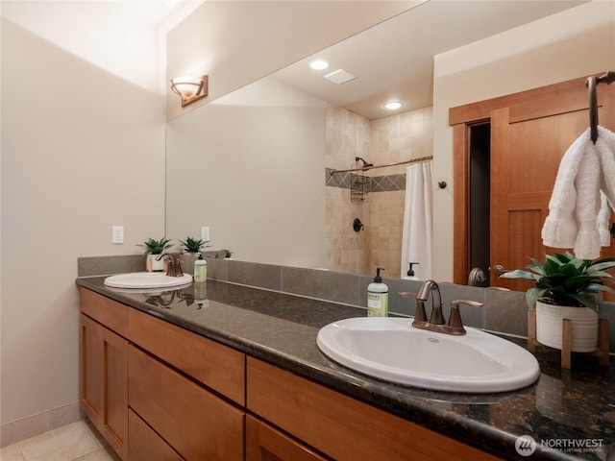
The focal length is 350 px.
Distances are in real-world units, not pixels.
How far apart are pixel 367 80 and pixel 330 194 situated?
1.60 ft

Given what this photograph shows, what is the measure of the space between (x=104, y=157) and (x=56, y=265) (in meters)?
0.70

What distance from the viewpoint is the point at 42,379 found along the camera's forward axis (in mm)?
1968

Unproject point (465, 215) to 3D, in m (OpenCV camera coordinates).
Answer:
(0.51, -0.05, 1.12)

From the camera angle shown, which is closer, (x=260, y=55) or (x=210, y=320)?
(x=210, y=320)

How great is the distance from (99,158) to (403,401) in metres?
2.24

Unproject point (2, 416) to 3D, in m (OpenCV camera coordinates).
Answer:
(-1.61, 0.98, 1.84)

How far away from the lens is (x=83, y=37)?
2.09 metres

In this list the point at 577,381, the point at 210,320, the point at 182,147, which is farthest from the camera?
the point at 182,147

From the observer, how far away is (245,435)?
3.08ft

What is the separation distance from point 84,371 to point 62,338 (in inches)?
9.2

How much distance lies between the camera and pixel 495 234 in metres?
1.05

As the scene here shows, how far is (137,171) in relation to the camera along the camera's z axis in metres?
2.33

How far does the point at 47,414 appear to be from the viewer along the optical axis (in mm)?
1968

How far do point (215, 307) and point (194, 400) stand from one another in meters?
0.33

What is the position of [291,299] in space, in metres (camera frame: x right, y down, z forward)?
(-0.07, 0.30, 1.52)

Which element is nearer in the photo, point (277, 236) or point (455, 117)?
point (455, 117)

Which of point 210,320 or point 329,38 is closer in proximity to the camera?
point 210,320

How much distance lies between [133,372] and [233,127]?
138 centimetres

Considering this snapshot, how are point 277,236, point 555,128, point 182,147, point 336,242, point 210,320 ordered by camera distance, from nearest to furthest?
point 555,128 → point 210,320 → point 336,242 → point 277,236 → point 182,147

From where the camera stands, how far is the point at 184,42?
2.35 meters

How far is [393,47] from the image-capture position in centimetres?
132

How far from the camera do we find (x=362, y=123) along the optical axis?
1403 millimetres
